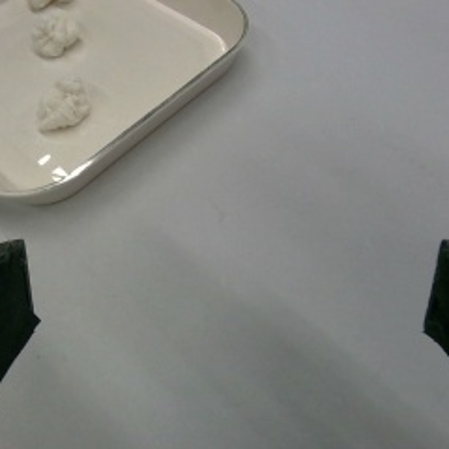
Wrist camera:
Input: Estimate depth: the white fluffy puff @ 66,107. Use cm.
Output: Around 17.8 centimetres
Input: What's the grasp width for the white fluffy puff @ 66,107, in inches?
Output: Around 0.9 inches
